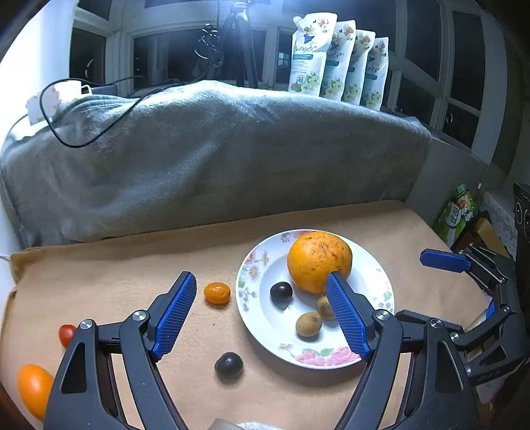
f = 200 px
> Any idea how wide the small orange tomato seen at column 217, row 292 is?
~28 mm
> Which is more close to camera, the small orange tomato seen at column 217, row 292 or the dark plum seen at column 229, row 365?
the dark plum
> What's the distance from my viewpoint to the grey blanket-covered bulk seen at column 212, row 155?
~211 mm
